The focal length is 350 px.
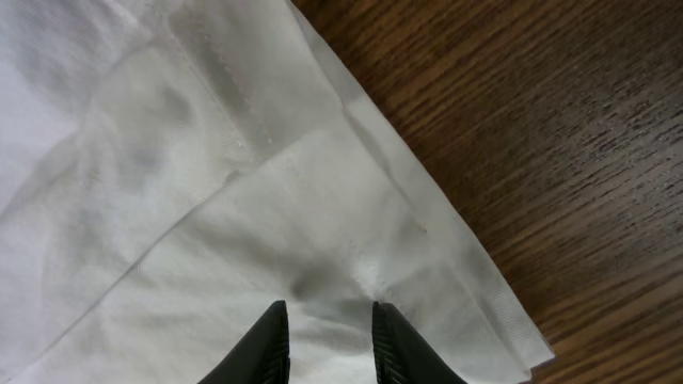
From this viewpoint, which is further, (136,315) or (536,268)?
(136,315)

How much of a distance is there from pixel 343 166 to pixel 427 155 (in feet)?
0.07

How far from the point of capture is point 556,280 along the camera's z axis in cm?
9.7

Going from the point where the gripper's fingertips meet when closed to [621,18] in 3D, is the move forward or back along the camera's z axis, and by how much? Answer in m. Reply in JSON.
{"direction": "back", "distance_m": 0.017}

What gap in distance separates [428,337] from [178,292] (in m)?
0.08

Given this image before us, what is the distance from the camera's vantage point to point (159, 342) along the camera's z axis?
0.12 metres

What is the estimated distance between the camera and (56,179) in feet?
0.34

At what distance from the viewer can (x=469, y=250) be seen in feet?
0.32

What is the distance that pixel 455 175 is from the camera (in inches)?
3.62

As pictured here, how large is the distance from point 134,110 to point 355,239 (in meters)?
0.07

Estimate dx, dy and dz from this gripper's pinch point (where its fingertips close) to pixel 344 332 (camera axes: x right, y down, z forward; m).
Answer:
(0.002, 0.010, 0.016)

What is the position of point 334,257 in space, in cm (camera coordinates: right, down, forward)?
(-0.1, 2.0, 10.3)

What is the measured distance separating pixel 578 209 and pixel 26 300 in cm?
18.0

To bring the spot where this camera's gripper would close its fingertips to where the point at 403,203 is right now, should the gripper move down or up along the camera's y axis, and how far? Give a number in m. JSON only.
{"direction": "up", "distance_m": 0.031}

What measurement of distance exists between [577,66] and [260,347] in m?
0.10

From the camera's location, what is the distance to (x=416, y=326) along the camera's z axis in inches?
4.20

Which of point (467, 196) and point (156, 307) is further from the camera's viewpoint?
point (156, 307)

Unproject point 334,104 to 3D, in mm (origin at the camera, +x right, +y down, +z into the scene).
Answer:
(-1, -23, 90)

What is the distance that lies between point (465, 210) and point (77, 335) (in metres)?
0.14

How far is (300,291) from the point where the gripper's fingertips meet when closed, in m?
0.02

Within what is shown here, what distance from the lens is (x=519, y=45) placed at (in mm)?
82

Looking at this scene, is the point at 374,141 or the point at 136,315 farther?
the point at 136,315

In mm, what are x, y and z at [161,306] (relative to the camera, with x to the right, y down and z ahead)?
(-59, 39, 116)

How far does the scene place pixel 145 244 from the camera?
107 mm

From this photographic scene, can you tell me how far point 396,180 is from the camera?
9.4cm
